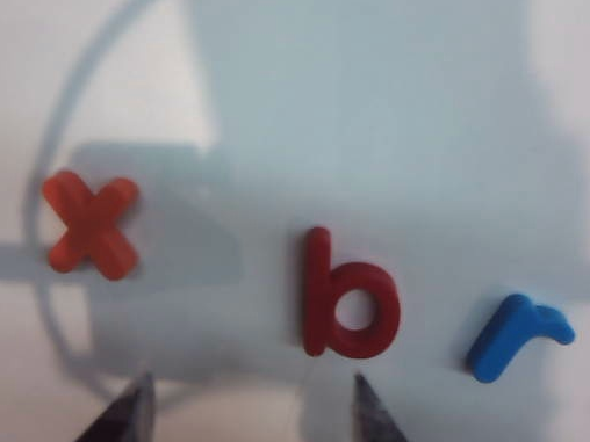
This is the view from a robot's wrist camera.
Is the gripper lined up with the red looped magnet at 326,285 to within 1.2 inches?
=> Yes.
